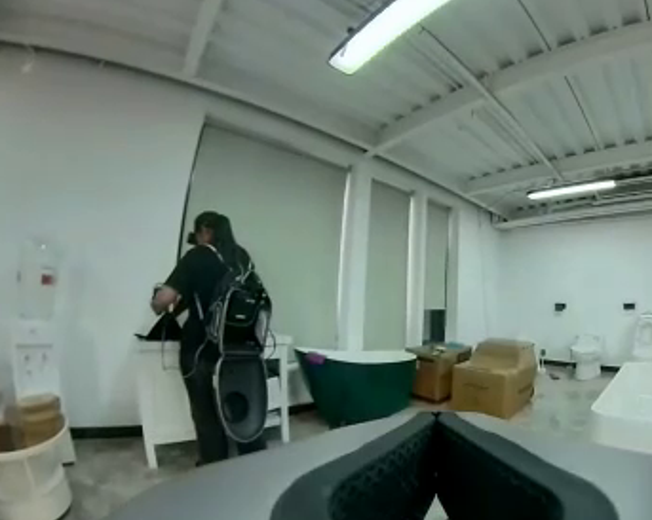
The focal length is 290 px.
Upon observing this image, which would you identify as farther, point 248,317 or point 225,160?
point 225,160

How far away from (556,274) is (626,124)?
2712 millimetres

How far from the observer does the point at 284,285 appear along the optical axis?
282.2cm

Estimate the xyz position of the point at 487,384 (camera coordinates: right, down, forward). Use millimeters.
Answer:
(1371, 1143, 2143)

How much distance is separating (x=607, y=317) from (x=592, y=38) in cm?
386.9

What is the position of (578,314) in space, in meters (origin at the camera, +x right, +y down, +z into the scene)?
(3.780, 0.851, 3.197)

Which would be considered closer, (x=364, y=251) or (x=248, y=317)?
(x=248, y=317)

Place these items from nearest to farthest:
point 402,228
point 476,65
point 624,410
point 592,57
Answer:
point 624,410
point 592,57
point 476,65
point 402,228

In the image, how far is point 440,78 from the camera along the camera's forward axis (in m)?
2.03

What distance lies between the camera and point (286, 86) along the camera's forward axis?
8.283 feet

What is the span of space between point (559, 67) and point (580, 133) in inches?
50.69

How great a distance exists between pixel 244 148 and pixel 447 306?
10.812 ft

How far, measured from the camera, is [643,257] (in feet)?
8.00

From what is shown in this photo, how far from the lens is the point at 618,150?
1.95m

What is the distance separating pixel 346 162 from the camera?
314.7 centimetres

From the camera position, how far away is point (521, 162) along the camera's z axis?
2929 millimetres

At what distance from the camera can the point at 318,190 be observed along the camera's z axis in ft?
10.14

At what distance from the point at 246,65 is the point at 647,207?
5.00m

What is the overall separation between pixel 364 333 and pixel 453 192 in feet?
8.26

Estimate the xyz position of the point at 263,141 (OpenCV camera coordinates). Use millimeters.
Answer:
(-645, -1132, 2828)

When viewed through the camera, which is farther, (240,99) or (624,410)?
(240,99)

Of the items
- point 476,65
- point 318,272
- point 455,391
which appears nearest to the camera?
point 476,65

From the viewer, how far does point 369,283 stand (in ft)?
10.66
